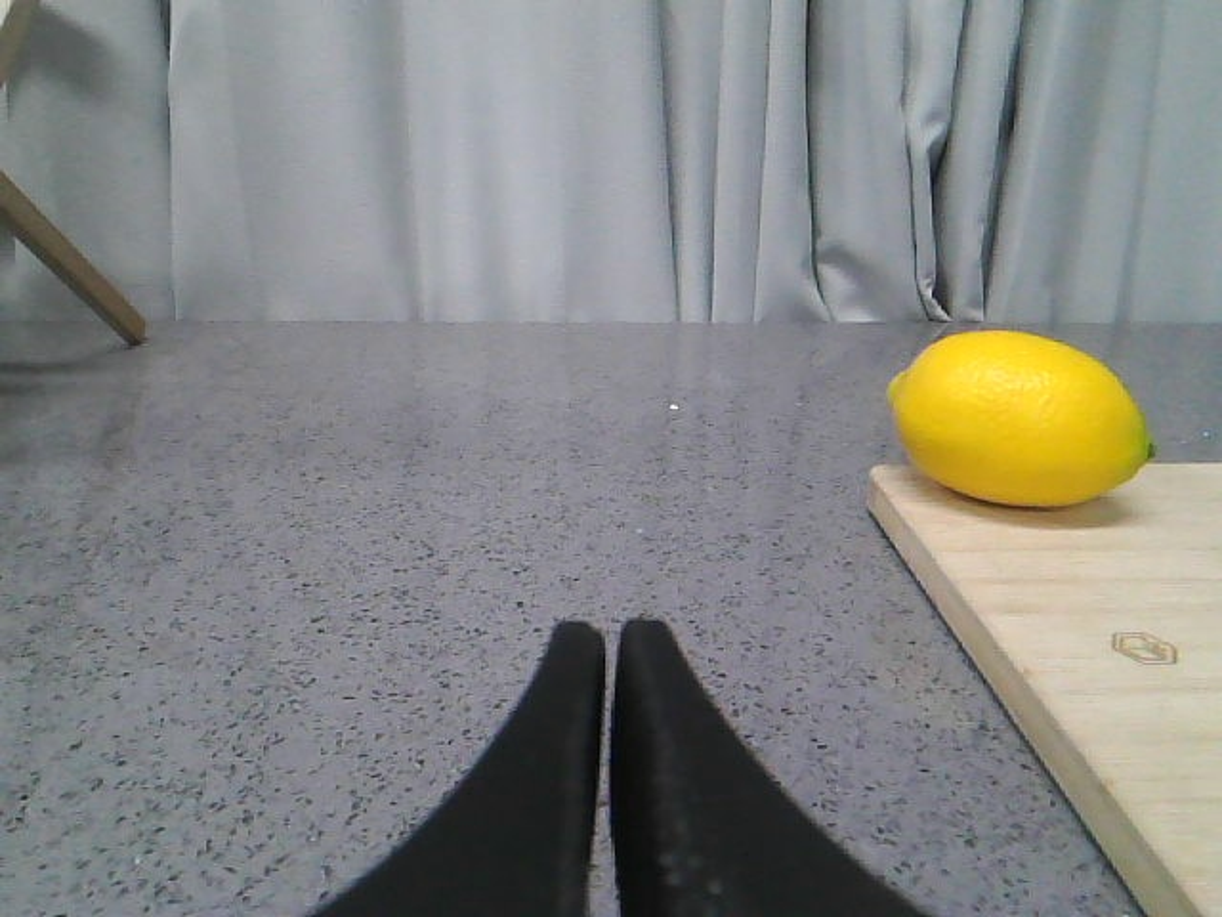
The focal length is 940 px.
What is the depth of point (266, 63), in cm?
64.1
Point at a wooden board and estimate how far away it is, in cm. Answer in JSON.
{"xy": [1083, 610], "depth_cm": 28.9}
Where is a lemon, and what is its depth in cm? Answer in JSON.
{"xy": [1012, 419], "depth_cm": 32.9}
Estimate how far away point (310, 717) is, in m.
0.27
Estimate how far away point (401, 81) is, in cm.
66.1
